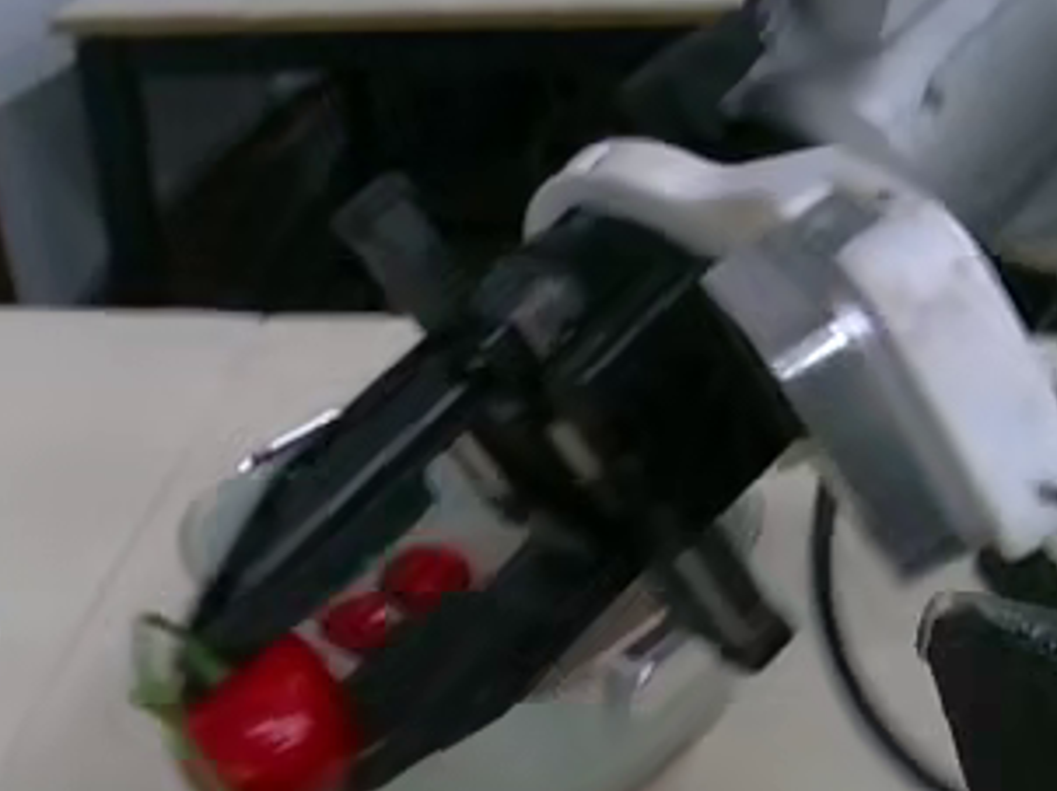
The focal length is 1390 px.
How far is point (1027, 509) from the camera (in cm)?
16.3
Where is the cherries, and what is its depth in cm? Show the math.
Location: (271, 726)
Endpoints: (216, 786), (344, 690)
Apparent span = √((344 - 216)² + (786 - 690)²) = 160 px
True span ≈ 2.4 cm
Depth = focal length · true span / apparent span = 1390 · 2.4 / 160 = 20.9 cm
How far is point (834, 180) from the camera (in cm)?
18.4
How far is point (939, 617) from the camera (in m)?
0.103
